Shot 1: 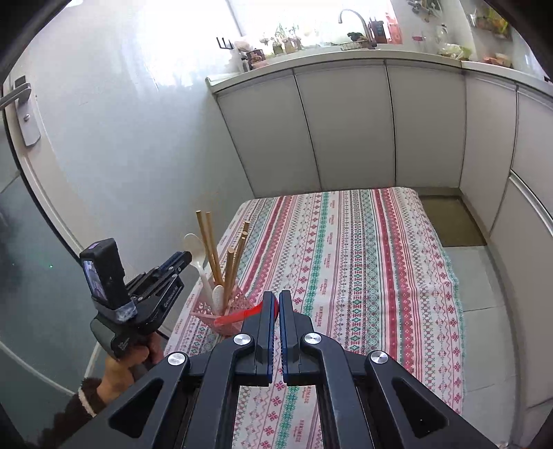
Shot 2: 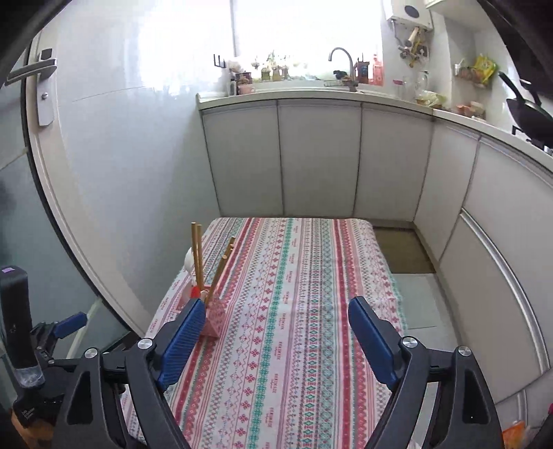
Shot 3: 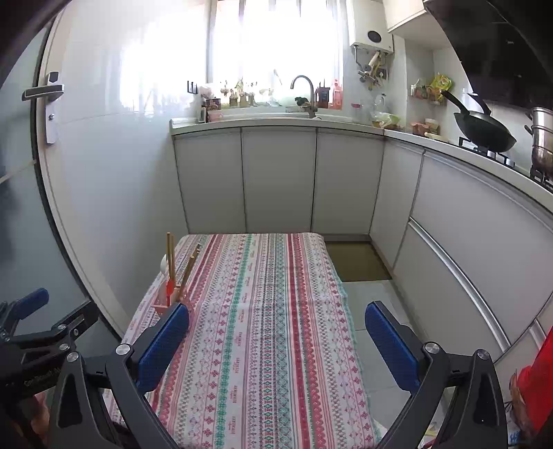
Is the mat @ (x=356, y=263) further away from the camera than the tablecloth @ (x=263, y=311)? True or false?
true

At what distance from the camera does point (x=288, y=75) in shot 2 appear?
roughly 119.0 cm

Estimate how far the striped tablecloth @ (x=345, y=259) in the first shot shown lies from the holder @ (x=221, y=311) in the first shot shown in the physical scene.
roughly 28.5 cm

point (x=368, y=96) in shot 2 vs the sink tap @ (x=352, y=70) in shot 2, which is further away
the sink tap @ (x=352, y=70) in shot 2

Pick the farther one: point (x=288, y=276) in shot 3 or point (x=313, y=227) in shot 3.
point (x=313, y=227) in shot 3

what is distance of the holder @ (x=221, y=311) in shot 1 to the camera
roughly 32.5 cm

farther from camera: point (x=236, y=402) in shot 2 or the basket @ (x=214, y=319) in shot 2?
the basket @ (x=214, y=319) in shot 2

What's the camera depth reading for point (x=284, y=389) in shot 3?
roughly 36.5 cm

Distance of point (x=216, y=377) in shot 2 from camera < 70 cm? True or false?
true

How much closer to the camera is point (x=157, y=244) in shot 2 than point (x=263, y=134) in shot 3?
30.0 cm

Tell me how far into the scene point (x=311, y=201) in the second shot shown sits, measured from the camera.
roughly 115.8 cm

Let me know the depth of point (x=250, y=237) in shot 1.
roughly 60.4 cm

